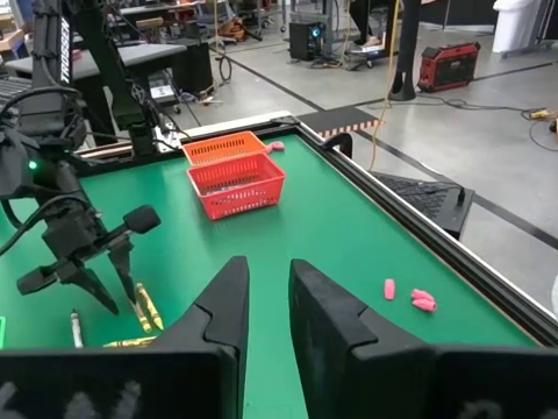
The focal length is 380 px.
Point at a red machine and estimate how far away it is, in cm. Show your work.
Pixel: (450, 62)
Edges: (420, 71), (476, 64)
Span in pixels = √((476 - 420)² + (71 - 64)²) = 56 px
Real span ≈ 51.8 cm
Distance from the camera = focal length · real span / span in pixels = 380 · 51.8 / 56 = 351.5 cm
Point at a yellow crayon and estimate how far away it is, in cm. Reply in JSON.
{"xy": [155, 315], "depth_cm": 46.7}
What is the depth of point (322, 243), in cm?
55.7
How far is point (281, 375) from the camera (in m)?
0.390
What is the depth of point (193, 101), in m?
3.661
